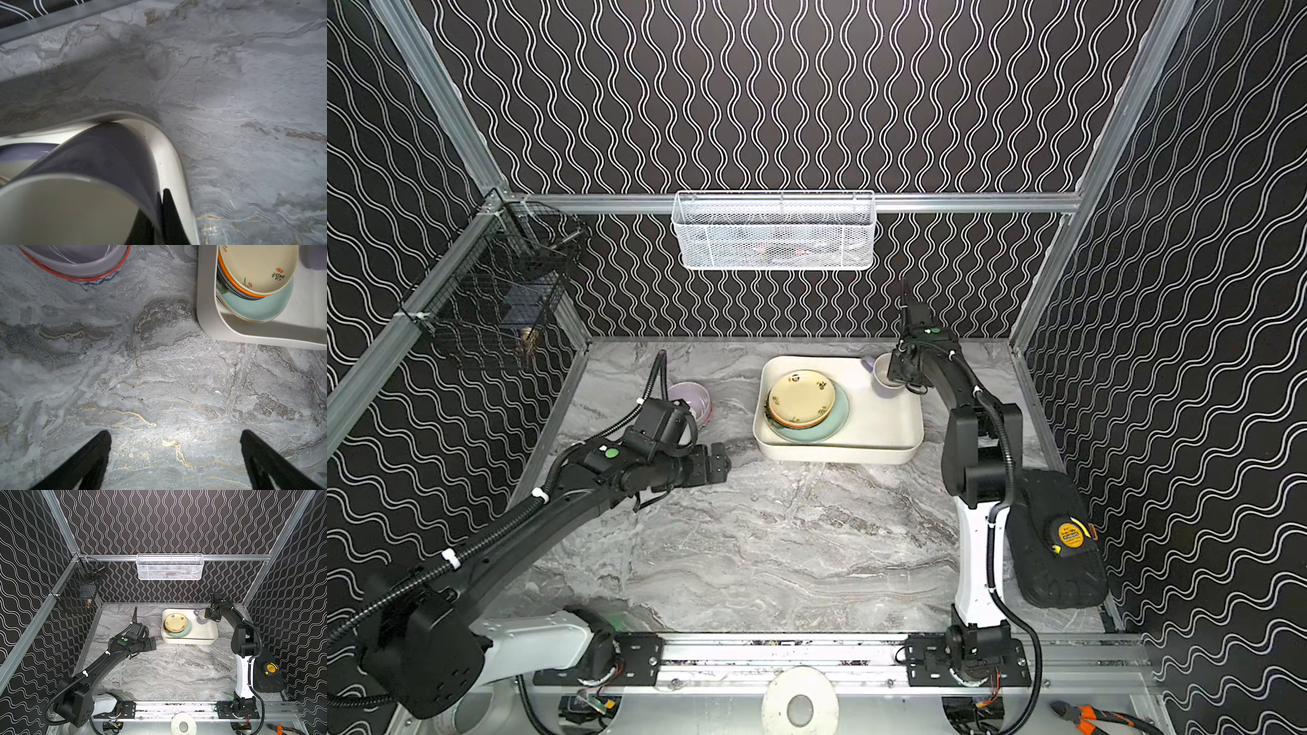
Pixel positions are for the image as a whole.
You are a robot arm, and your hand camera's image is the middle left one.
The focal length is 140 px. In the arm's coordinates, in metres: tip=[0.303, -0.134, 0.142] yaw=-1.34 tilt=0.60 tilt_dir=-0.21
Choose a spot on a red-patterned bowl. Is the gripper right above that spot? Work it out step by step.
Red-patterned bowl: at (84, 279)
Going straight down, the gripper lands at: (152, 399)
Offset right in the picture ≈ -0.082 m
Offset up in the picture ≈ 0.136 m
Picture right, in the arm's axes = (cos(yaw), sin(yaw)) = (cos(-1.34), sin(-1.34)) = (0.229, -0.973)
Picture up, in the arm's axes = (-sin(yaw), cos(yaw)) = (0.973, 0.229)
Move = offset right * picture right + offset up * picture up = -0.082 * (0.229, -0.973) + 0.136 * (0.973, 0.229) = (0.114, 0.111) m
Goal = tip + move = (0.303, -0.134) + (0.114, 0.111) = (0.417, -0.023) m
Length of the move = sqrt(0.114^2 + 0.111^2) = 0.159 m
Lined up (within 0.02 m)? 0.159 >= 0.02, so no
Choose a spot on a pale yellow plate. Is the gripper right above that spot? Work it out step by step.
Pale yellow plate: at (258, 264)
Going straight down, the gripper lands at: (152, 399)
Offset right in the picture ≈ 0.179 m
Offset up in the picture ≈ 0.219 m
Picture right, in the arm's axes = (cos(yaw), sin(yaw)) = (cos(-1.34), sin(-1.34)) = (0.229, -0.973)
Picture up, in the arm's axes = (-sin(yaw), cos(yaw)) = (0.973, 0.229)
Move = offset right * picture right + offset up * picture up = 0.179 * (0.229, -0.973) + 0.219 * (0.973, 0.229) = (0.254, -0.124) m
Goal = tip + move = (0.303, -0.134) + (0.254, -0.124) = (0.557, -0.258) m
Length of the move = sqrt(0.254^2 + (-0.124)^2) = 0.283 m
Lined up (within 0.02 m)? 0.283 >= 0.02, so no
